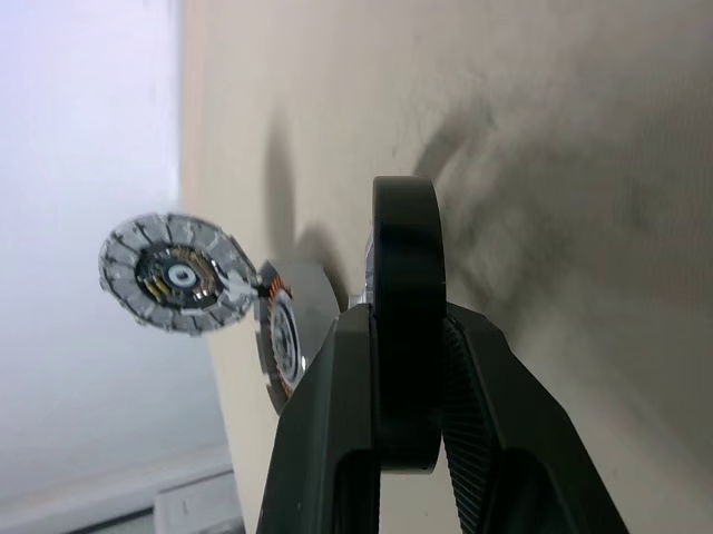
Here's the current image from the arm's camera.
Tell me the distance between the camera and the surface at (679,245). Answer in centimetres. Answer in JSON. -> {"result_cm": 8.3}
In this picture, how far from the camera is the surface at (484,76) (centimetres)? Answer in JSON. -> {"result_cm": 12.3}
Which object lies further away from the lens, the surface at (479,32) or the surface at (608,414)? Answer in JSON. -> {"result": "surface at (479,32)"}
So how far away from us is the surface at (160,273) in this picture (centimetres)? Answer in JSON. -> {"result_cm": 26.5}
